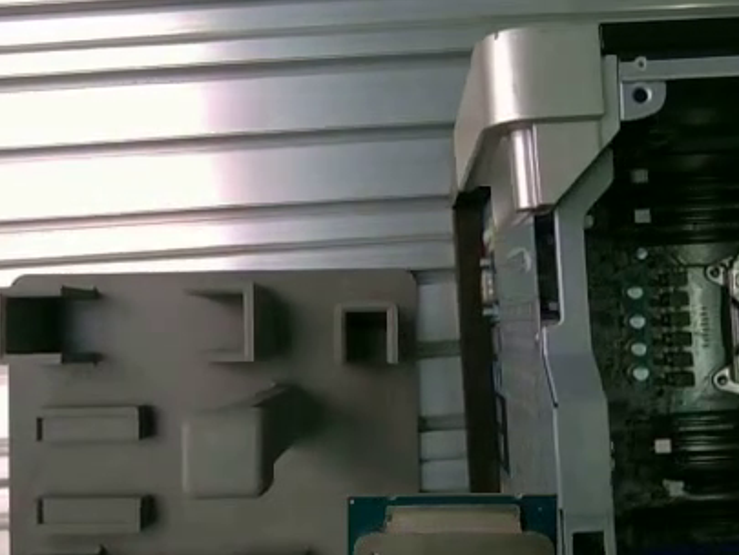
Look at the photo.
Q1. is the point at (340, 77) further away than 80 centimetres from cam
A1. no

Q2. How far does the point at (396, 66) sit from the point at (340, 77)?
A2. 3 centimetres

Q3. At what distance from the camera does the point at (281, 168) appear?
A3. 40 centimetres

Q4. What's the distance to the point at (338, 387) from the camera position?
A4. 39 centimetres

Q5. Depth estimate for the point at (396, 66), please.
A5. 40 centimetres

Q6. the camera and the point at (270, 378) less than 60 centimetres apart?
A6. yes

